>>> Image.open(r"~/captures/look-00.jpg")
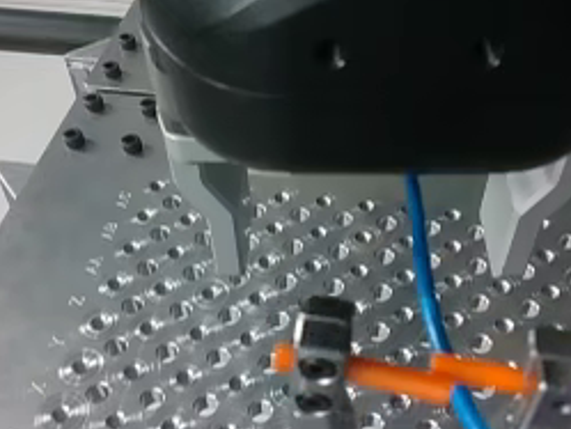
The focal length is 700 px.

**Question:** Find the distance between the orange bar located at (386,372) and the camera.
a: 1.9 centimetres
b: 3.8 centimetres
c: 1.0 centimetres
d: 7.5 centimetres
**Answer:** d: 7.5 centimetres

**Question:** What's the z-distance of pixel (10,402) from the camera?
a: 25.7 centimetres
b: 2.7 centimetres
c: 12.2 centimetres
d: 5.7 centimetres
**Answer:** a: 25.7 centimetres

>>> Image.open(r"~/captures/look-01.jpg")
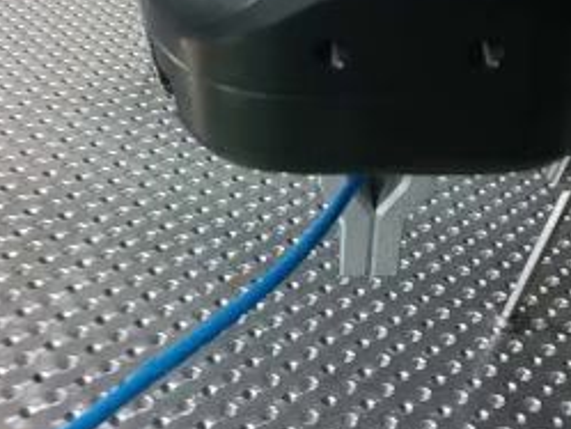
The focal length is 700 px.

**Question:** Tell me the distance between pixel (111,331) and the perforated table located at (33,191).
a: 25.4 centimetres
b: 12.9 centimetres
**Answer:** b: 12.9 centimetres

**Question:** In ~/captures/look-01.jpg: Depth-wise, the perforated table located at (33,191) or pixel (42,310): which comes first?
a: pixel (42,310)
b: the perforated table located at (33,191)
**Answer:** a: pixel (42,310)

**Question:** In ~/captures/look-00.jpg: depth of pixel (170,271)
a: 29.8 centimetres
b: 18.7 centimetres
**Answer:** a: 29.8 centimetres

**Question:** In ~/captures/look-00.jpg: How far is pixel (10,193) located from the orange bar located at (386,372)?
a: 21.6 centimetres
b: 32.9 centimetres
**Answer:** b: 32.9 centimetres

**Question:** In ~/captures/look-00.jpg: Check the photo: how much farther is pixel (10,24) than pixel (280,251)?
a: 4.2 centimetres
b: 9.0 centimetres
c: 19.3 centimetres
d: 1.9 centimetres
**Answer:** c: 19.3 centimetres

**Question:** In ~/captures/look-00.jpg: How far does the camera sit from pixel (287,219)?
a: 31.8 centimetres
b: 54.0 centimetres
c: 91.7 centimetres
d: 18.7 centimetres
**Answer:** a: 31.8 centimetres

